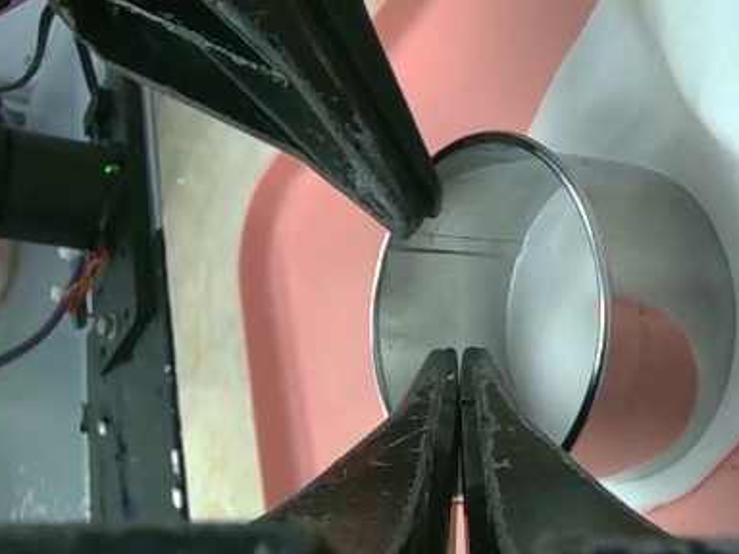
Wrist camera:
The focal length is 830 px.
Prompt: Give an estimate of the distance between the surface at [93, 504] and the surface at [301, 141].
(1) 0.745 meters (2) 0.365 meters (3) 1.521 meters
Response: (2) 0.365 meters

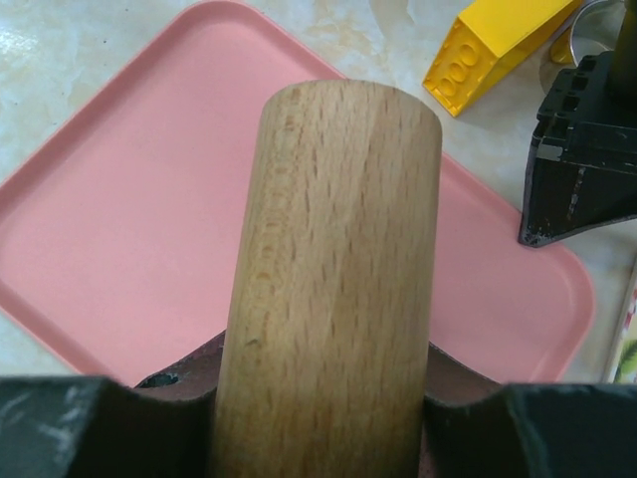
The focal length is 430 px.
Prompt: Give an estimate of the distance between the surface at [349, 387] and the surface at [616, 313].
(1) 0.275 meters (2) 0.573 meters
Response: (1) 0.275 meters

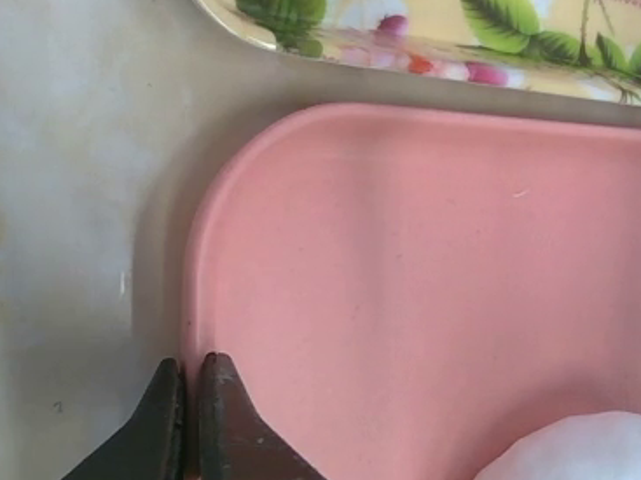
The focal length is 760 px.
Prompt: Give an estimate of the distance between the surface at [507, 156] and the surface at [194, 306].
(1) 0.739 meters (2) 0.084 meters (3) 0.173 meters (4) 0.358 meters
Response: (2) 0.084 meters

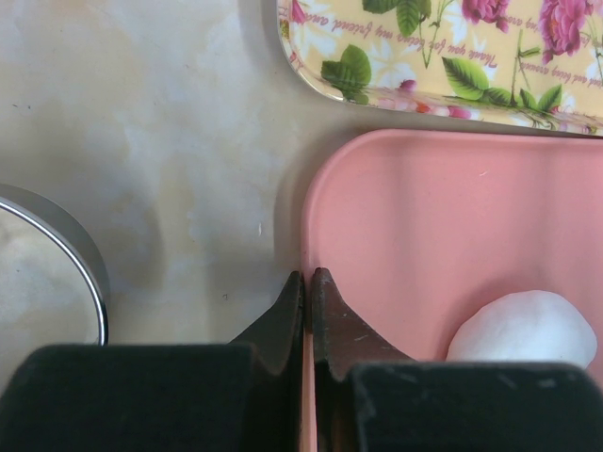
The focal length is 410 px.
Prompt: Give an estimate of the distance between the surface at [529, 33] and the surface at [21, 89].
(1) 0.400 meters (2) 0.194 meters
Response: (2) 0.194 meters

